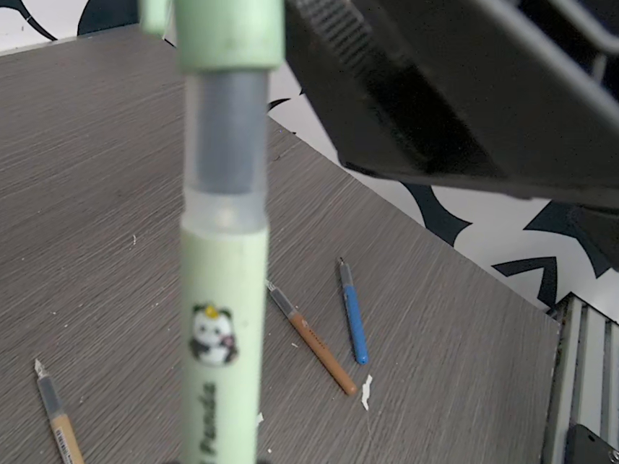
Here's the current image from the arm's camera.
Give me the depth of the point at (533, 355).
I'd say 0.590 meters.

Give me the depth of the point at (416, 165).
I'd say 0.102 meters.

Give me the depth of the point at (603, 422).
I'd say 0.557 meters.

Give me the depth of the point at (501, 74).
I'd say 0.068 meters.

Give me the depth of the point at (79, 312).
I'd say 0.367 meters.

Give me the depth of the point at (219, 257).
I'd say 0.059 meters.

